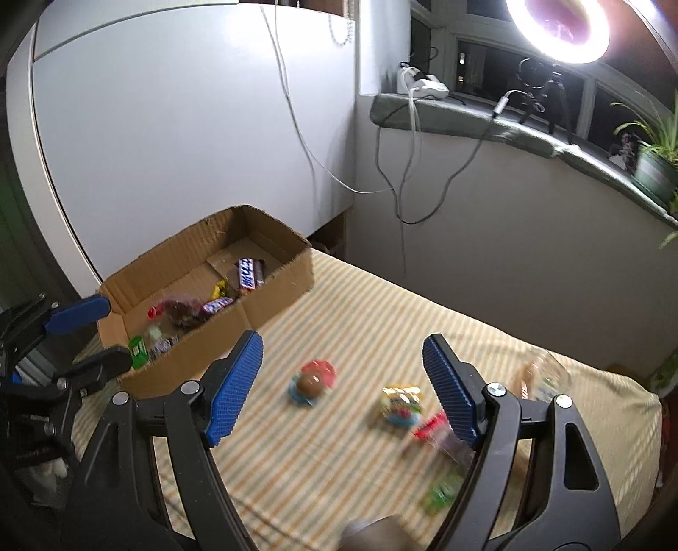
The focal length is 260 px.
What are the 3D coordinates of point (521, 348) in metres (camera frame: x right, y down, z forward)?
(0.211, 0.095, 0.242)

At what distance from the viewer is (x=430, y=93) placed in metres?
0.488

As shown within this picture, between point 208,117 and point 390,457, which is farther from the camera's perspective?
point 208,117

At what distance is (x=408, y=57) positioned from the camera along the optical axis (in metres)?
0.617

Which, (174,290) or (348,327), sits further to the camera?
(174,290)

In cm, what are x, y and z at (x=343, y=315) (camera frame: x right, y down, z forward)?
(0.3, 5.4, 29.2)

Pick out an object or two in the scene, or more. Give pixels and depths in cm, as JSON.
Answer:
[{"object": "cardboard box", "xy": [271, 293], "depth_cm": 26.0}, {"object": "green pack", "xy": [138, 351], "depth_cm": 21.9}, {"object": "striped worktop", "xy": [382, 314], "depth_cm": 29.2}, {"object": "red candy", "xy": [432, 426], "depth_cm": 18.1}, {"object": "dark red bag", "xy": [182, 311], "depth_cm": 25.0}]

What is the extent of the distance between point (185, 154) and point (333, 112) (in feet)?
1.123

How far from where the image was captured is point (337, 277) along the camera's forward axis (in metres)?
0.337

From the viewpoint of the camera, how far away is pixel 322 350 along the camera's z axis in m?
0.259

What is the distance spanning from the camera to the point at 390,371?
0.239 m

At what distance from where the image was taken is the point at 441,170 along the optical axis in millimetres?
514

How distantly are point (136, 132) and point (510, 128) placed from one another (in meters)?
0.612

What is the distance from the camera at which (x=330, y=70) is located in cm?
43.3

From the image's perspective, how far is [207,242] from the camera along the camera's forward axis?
348mm

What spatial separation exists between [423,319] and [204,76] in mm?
435

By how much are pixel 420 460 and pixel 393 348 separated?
120mm

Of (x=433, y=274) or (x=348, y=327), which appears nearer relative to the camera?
(x=348, y=327)
